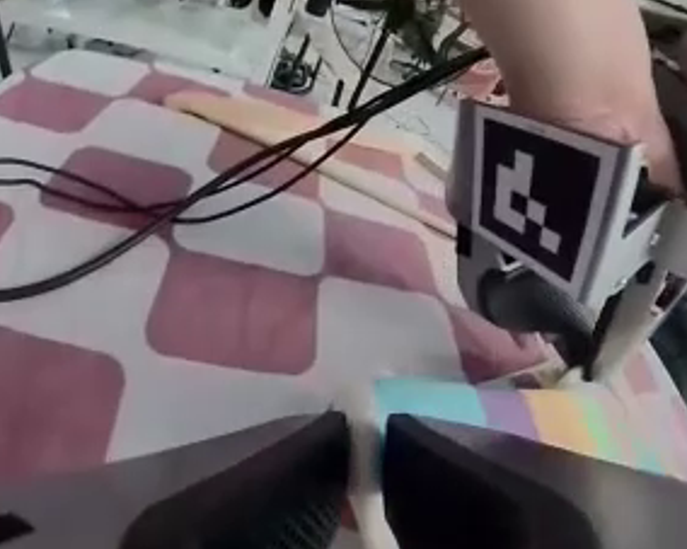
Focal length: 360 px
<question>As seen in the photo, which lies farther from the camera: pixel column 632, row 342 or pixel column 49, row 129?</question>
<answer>Pixel column 49, row 129.</answer>
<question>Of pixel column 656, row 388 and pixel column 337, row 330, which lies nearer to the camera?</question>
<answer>Pixel column 337, row 330 sits closer.</answer>
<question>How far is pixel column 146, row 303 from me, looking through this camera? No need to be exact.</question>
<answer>About 16 cm from the camera.</answer>
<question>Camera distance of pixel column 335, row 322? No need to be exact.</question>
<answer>That's 20 cm.</answer>
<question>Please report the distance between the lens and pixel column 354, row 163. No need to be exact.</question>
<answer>Somewhere near 31 cm.</answer>
